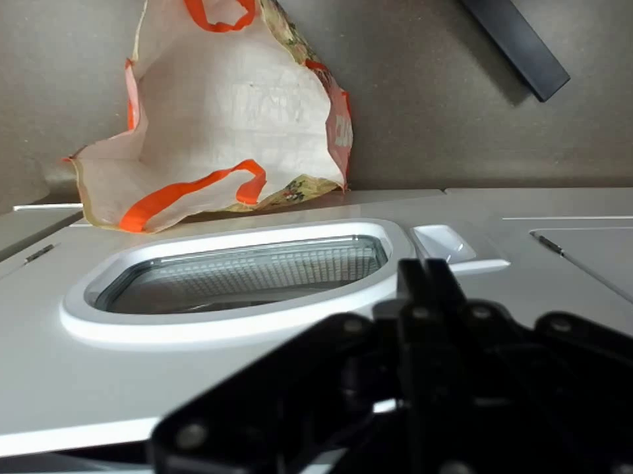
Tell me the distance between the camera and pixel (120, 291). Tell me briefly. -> Looking through the camera, pixel (120, 291) is about 51.0 centimetres away.
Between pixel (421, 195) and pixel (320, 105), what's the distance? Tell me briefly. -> The distance of pixel (421, 195) from pixel (320, 105) is about 28.7 centimetres.
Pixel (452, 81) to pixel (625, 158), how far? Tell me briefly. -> The distance separating pixel (452, 81) and pixel (625, 158) is roughly 45.1 centimetres.
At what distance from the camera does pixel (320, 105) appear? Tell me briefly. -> The image puts pixel (320, 105) at a depth of 102.9 centimetres.
